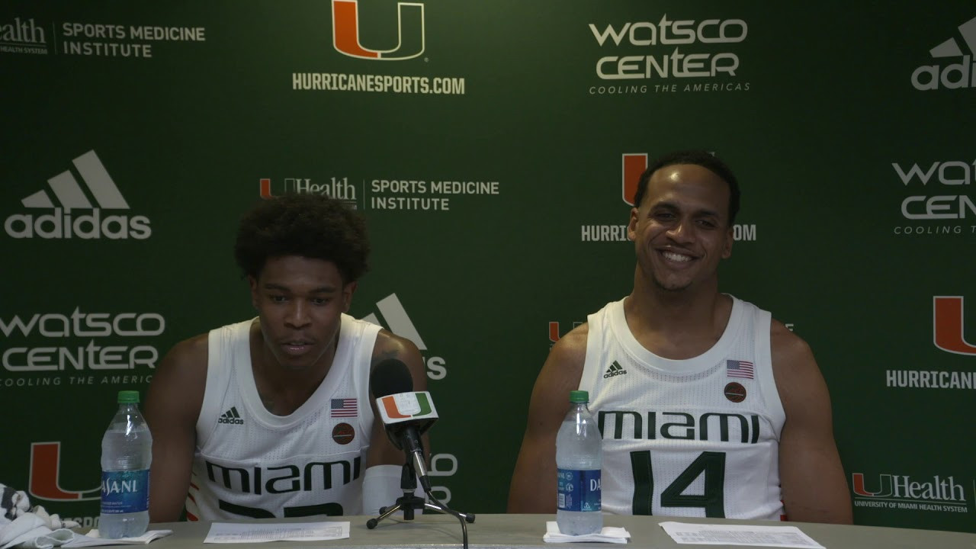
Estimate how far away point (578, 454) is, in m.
1.55
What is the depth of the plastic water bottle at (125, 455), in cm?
155.7
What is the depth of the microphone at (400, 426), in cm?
149.8
